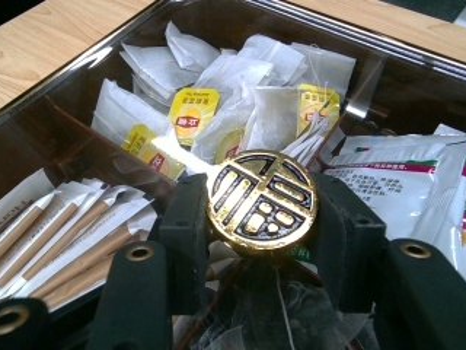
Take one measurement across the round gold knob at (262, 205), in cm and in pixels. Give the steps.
Physical span ≈ 2.9 cm
Opposite edges: (259, 150), (265, 252)
Apparent span = √((265 - 259)² + (252 - 150)²) = 102 px
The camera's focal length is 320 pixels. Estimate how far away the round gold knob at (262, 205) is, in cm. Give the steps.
Depth = focal length · physical span / apparent span = 320 · 2.9 / 102 = 9.1 cm
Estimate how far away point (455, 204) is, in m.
0.12
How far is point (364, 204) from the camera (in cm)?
7.8
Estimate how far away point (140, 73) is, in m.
0.17
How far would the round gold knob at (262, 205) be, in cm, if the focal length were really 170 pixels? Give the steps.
Depth = focal length · physical span / apparent span = 170 · 2.9 / 102 = 4.8 cm
